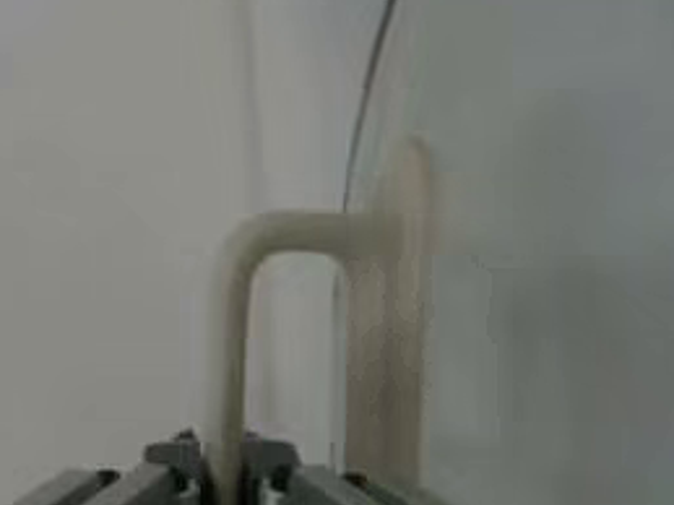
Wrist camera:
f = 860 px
How far away from the viewer does the spot at (68, 118) sit?
53.4 cm

Which is the far one, the spot at (513, 464) or the spot at (193, 311)?
the spot at (193, 311)

what is distance of the spot at (232, 167) to the camera
55.9 cm

From the viewpoint of this shot, is the spot at (409, 37) under 61 cm away? (Y/N)
Y

Estimate how far from the lens the spot at (672, 113) is.
20.4 cm

What distance separates the spot at (136, 24) from the camera?
54.6 cm

